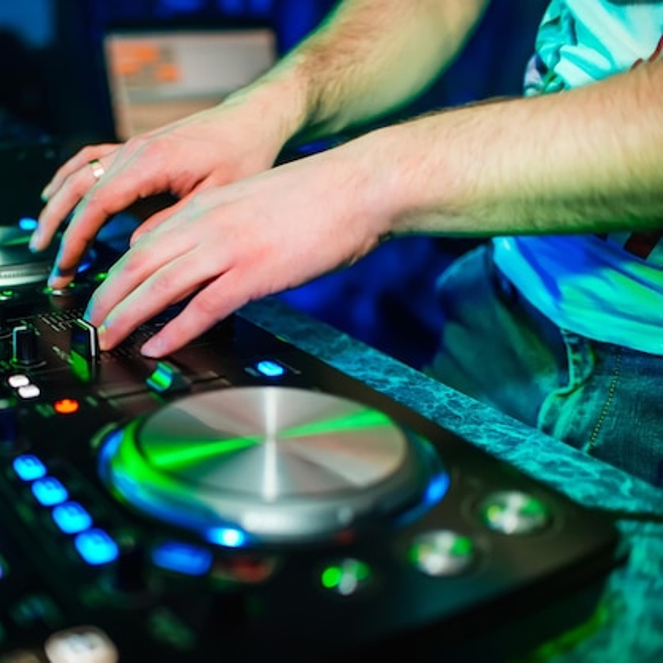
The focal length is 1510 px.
Estimate the distance between the camera and the silver jog wheel platter at pixel (264,463). Answer in a sentence.
Answer: The silver jog wheel platter at pixel (264,463) has a depth from the camera of 67.9 cm.
What depth would a depth sensor at the camera report for the point at (216,154)? Answer in a sentence.
Answer: The point at (216,154) appears at a camera distance of 102.1 cm.
In the actual world, the point at (216,154) is how far from the silver jog wheel platter at pixel (264,463)? Answer in a sentence.
Answer: The estimated distance from the silver jog wheel platter at pixel (264,463) to the point at (216,154) is 38.6 cm.
